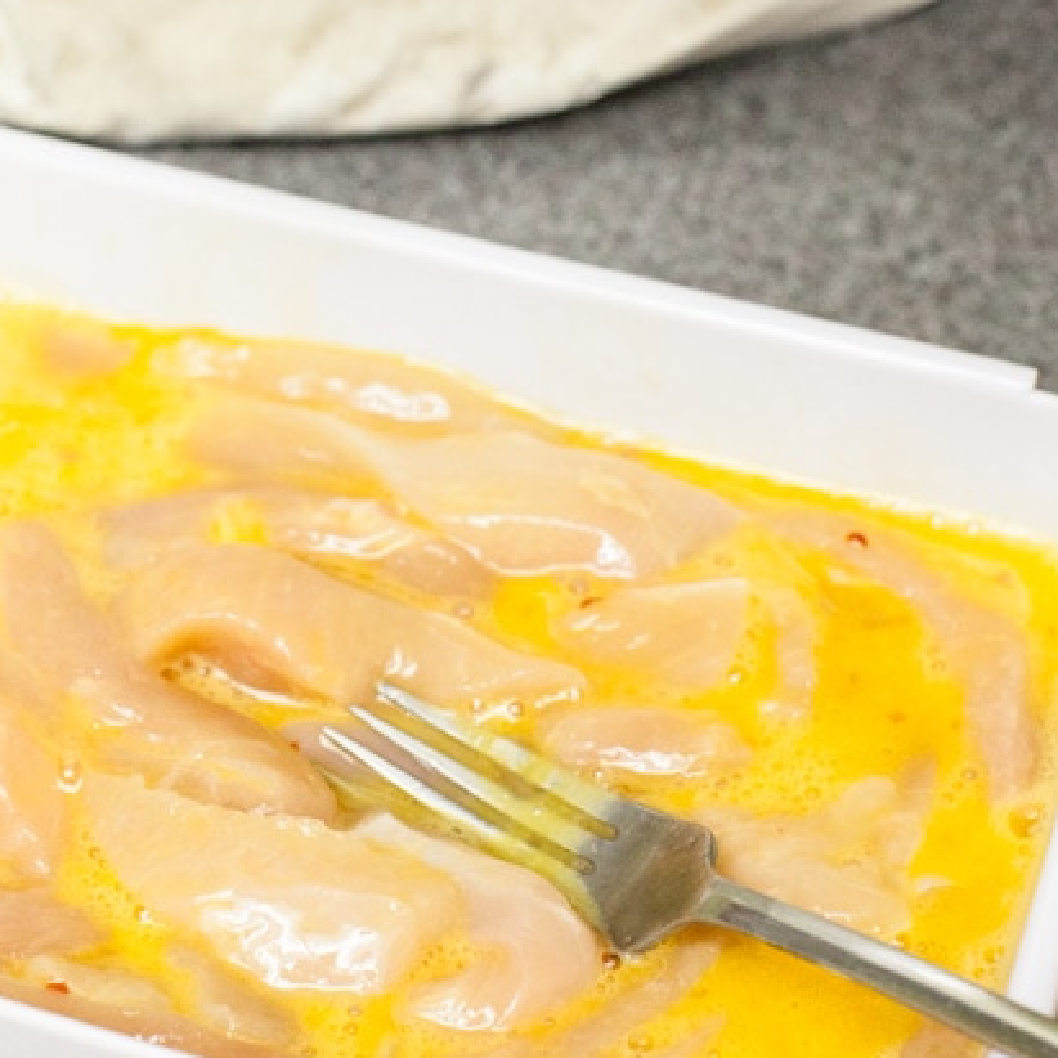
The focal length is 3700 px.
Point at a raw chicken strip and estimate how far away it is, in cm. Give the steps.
Pixel: (480, 487)
Edge pixels: (196, 426), (722, 534)
Span in pixels = sqrt((722 - 196)^2 + (534 - 426)^2) = 537 px
True span: about 10.0 cm
Depth = focal length * true span / span in pixels = 3700 * 10.0 / 537 = 68.9 cm
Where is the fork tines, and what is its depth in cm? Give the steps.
Pixel: (477, 783)
Edge pixels: (348, 714), (593, 845)
Span in pixels = sqrt((593 - 348)^2 + (845 - 714)^2) = 278 px
True span: about 4.8 cm
Depth = focal length * true span / span in pixels = 3700 * 4.8 / 278 = 63.9 cm
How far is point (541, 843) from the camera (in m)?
0.622
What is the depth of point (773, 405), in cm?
69.4
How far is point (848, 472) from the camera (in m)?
0.694
